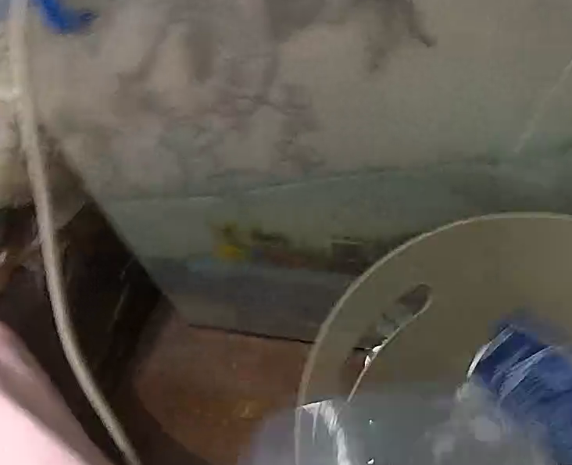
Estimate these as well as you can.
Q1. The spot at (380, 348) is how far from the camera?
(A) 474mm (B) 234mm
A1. B

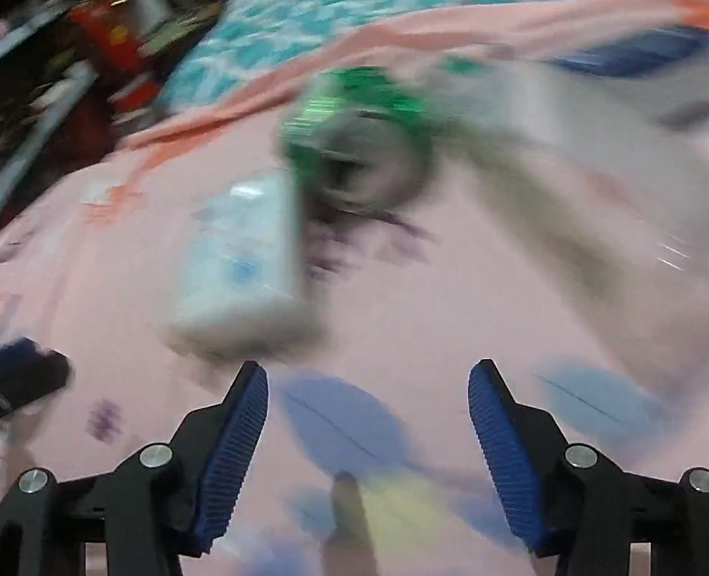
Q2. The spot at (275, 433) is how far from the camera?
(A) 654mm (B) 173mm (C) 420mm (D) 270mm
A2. B

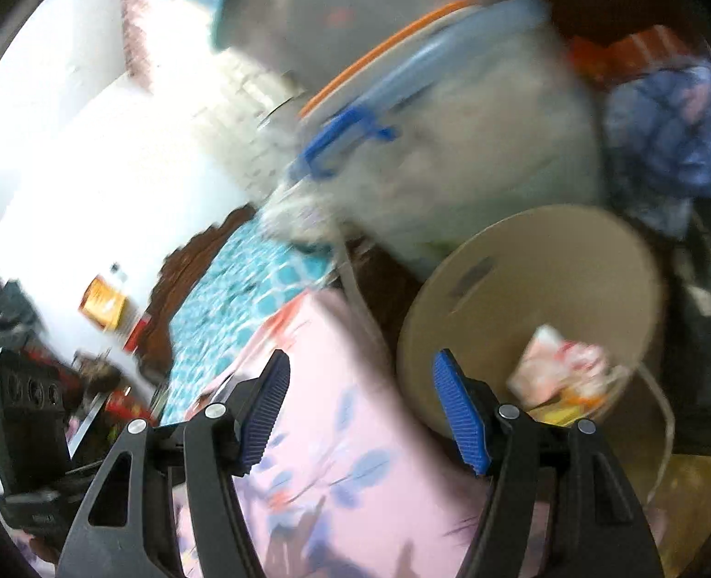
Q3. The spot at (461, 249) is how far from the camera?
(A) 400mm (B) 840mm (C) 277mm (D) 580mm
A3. C

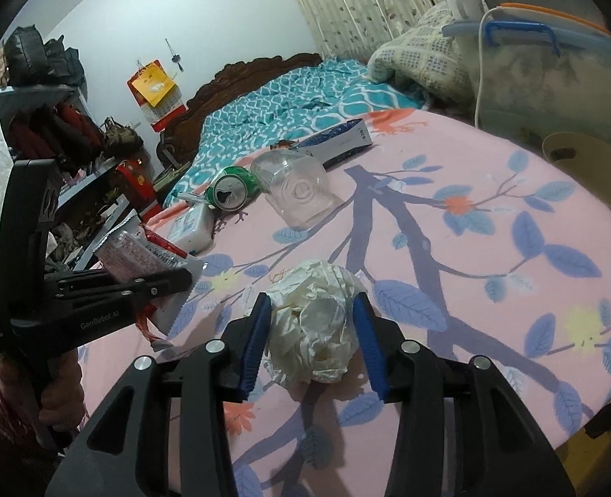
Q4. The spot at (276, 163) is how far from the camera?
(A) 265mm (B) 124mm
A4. A

